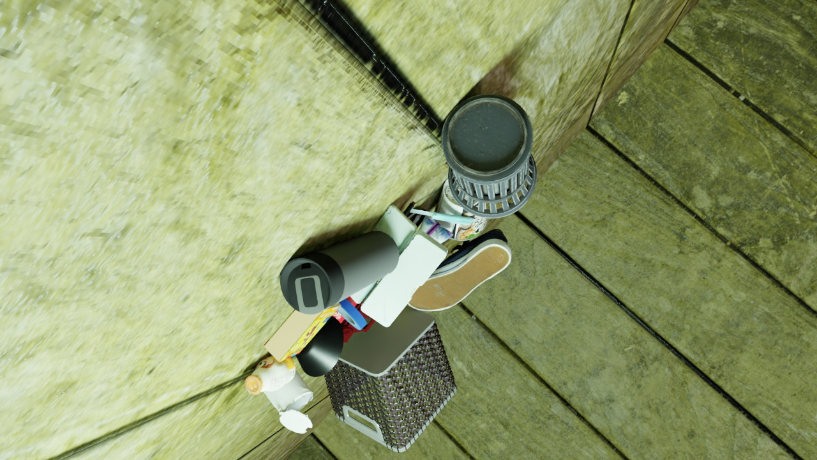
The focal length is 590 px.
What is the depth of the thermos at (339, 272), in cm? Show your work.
Opposite edges: (283, 293), (399, 252)
Real size parallel to the image plane: about 19.2 cm
Size in the image = sqrt((399 - 283)^2 + (293 - 252)^2) = 123 px
Depth = focal length * real size / size in the image = 590 * 19.2 / 123 = 92.1 cm
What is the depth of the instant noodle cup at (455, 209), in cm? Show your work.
Opposite edges: (442, 187), (484, 229)
Real size parallel to the image plane: about 13.1 cm
Size in the image = sqrt((484 - 442)^2 + (229 - 187)^2) = 59 px
Depth = focal length * real size / size in the image = 590 * 13.1 / 59 = 131.0 cm
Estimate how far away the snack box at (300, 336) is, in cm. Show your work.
Opposite edges: (333, 306), (282, 361)
Real size parallel to the image plane: about 13.7 cm
Size in the image = sqrt((333 - 282)^2 + (361 - 306)^2) = 75 px
Depth = focal length * real size / size in the image = 590 * 13.7 / 75 = 107.8 cm
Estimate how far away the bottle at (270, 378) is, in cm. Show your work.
Opposite edges: (244, 385), (294, 364)
Real size parallel to the image plane: about 10.1 cm
Size in the image = sqrt((294 - 244)^2 + (385 - 364)^2) = 54 px
Depth = focal length * real size / size in the image = 590 * 10.1 / 54 = 110.4 cm
